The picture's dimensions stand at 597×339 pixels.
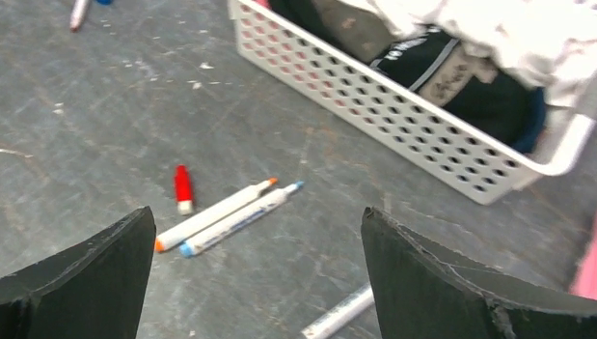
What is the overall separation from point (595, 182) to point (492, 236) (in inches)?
4.62

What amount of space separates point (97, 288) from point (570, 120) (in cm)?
33.8

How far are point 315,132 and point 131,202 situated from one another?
0.560ft

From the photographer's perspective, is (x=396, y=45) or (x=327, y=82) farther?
(x=327, y=82)

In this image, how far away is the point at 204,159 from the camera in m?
0.356

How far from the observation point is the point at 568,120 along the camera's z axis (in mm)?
321

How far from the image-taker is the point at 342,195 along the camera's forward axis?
0.356 meters

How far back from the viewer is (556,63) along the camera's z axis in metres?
0.335

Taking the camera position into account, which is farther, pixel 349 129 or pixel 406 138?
pixel 349 129

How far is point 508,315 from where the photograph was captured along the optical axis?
64 millimetres

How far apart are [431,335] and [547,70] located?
32.0cm

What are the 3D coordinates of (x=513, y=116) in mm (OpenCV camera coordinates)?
(164, -41, 333)

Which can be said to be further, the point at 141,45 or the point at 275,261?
the point at 141,45

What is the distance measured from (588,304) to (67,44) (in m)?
0.453

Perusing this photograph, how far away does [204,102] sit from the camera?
382 mm

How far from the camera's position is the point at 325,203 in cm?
35.1

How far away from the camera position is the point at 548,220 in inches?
14.39

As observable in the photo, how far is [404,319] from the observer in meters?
0.109

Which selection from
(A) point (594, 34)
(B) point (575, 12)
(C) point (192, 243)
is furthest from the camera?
(B) point (575, 12)

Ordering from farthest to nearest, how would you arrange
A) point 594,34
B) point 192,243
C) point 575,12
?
point 575,12 → point 594,34 → point 192,243

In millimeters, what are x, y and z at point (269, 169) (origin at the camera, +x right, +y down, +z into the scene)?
(-26, 0, 359)

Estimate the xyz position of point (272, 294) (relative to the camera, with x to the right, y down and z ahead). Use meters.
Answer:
(-0.020, 0.093, 0.312)

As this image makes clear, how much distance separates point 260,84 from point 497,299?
0.349 meters
